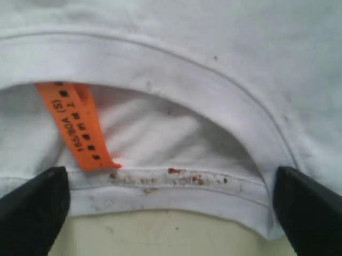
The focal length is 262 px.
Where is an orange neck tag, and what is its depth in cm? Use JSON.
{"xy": [77, 125], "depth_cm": 10.4}
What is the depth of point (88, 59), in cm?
9.6
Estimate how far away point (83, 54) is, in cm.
9.5
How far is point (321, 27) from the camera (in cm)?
10.3
